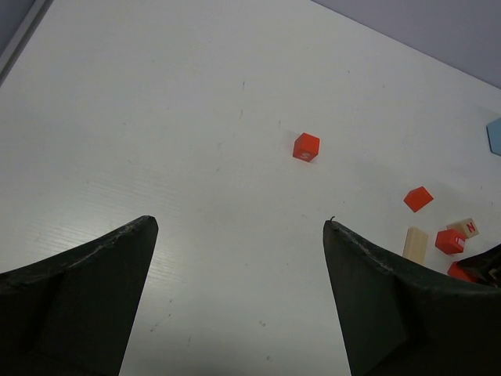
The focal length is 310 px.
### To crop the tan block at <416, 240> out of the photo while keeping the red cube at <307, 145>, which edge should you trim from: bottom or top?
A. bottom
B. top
A.

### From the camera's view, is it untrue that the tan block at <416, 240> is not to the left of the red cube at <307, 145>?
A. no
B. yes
A.

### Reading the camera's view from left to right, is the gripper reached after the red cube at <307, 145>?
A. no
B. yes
A.

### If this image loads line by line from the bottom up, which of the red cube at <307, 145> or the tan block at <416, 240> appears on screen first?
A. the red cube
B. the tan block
B.

